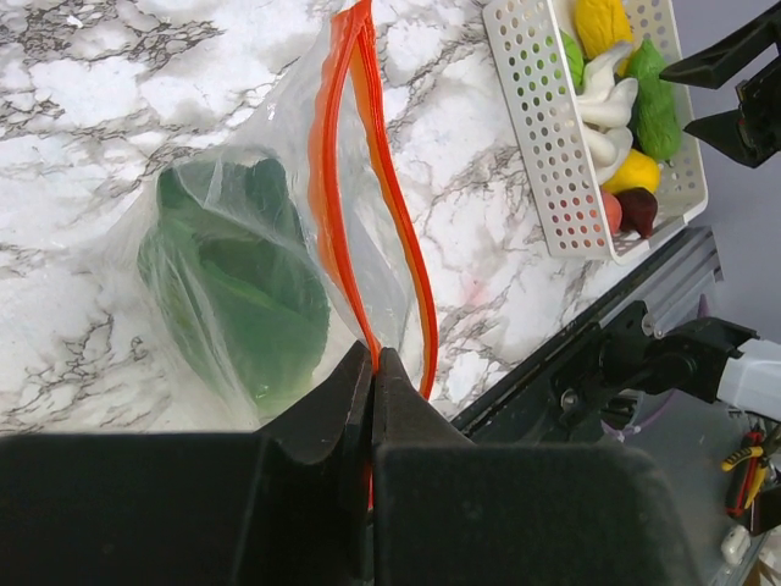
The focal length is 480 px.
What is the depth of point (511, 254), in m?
0.505
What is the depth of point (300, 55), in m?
0.377
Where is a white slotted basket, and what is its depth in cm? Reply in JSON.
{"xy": [521, 27], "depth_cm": 43.9}
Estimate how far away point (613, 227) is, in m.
0.491
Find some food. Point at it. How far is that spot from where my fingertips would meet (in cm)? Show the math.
Where the fingertips would meet: at (373, 359), depth ≈ 14.9 cm
Food: at (657, 128), depth ≈ 53.8 cm
Ahead = object depth - fingertip depth = 53.8 - 14.9 = 38.9 cm
Right of the fingertips ≈ 30.6 cm
Down from the fingertips ≈ -21.2 cm
Total distance = √(ahead² + right² + down²) = √(38.9² + 30.6² + (-21.2)²) = 53.8 cm
